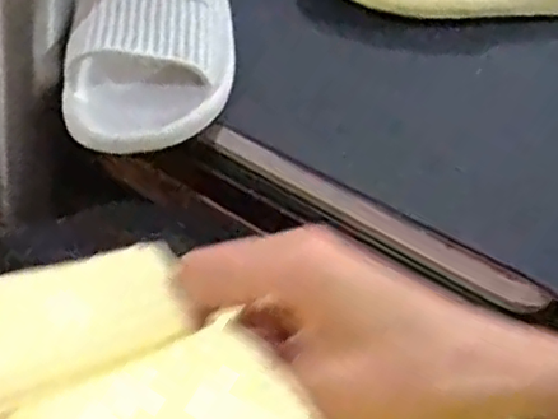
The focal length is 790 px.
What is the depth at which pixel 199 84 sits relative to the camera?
1.658ft

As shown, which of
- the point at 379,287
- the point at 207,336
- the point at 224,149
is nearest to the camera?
the point at 207,336

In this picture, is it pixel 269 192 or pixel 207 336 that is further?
pixel 269 192

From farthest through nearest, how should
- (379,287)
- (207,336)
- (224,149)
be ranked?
(224,149), (379,287), (207,336)

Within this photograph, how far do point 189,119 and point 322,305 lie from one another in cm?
23.0

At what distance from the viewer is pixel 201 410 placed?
23.0 cm

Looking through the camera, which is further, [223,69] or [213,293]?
[223,69]

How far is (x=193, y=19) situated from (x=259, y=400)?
0.341 metres

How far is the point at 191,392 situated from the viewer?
0.237 metres

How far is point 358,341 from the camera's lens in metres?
0.272

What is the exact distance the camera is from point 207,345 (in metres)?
0.252

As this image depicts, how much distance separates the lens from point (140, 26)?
50.5cm

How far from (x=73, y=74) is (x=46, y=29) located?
3.2cm

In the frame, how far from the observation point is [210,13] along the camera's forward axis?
1.738ft

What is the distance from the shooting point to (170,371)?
245 mm

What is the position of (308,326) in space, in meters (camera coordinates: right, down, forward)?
(0.010, 0.041, 0.272)

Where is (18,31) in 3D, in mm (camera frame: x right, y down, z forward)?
(-163, -110, 493)

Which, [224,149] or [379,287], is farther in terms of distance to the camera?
[224,149]

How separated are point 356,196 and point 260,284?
20.6 centimetres

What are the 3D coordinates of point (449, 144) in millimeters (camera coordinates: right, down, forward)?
(204, -76, 986)

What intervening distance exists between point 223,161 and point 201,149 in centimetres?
1.6

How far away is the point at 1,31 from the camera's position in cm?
48.7
